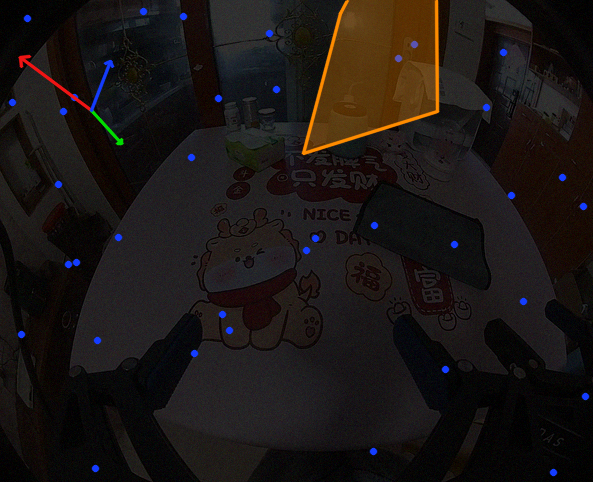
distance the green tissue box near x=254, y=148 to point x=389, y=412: 57cm
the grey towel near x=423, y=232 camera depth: 40cm
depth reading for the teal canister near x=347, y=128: 50cm
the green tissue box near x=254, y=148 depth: 49cm
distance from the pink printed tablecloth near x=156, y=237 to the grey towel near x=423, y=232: 55cm
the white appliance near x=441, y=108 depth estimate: 48cm
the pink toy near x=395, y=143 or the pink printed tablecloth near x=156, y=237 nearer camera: The pink printed tablecloth
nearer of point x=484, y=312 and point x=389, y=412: Point x=389, y=412
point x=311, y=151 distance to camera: 59cm
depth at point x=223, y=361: 28cm
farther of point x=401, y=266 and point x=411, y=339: Point x=401, y=266
